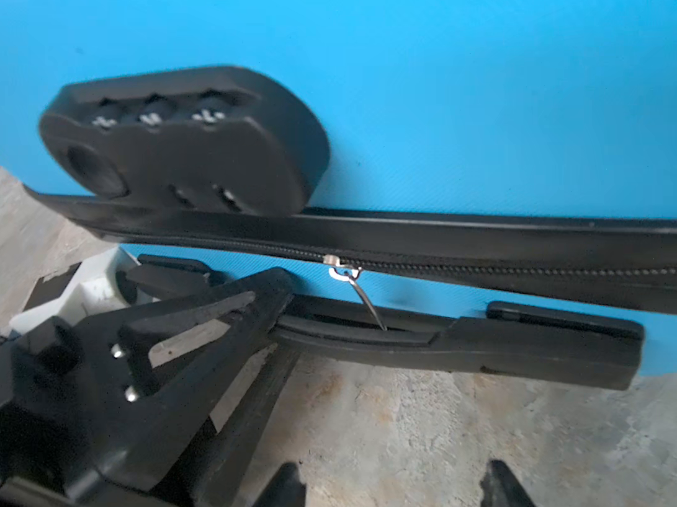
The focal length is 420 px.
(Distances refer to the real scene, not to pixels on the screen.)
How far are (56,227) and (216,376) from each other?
37.8 centimetres

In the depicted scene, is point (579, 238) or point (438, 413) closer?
point (579, 238)

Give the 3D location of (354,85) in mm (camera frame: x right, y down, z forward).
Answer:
(3, -31, 83)

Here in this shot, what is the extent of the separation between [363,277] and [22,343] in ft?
0.420

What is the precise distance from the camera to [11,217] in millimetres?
501

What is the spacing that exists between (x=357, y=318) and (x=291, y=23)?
0.105m

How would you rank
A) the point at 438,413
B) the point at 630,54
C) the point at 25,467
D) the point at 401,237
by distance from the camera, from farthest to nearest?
the point at 438,413 → the point at 25,467 → the point at 401,237 → the point at 630,54

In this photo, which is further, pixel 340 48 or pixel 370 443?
pixel 370 443

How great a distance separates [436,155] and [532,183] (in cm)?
2.1

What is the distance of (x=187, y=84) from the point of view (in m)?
0.095

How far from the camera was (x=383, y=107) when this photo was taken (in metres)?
0.084

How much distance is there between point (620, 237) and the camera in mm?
83

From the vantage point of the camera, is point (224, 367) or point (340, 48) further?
point (224, 367)

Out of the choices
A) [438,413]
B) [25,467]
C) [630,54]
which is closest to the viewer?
[630,54]

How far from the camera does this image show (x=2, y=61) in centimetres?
12.3

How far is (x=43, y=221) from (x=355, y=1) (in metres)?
0.498

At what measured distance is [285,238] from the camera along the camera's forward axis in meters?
0.137

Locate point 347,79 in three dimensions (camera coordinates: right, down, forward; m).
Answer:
(0.002, -0.032, 0.082)

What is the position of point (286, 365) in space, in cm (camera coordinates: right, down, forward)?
(-2.1, 4.6, 18.7)

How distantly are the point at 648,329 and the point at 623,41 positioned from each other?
0.092 meters

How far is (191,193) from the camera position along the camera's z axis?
0.114 metres

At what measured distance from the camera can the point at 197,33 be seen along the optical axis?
3.49 inches

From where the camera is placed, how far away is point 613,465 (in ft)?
0.511
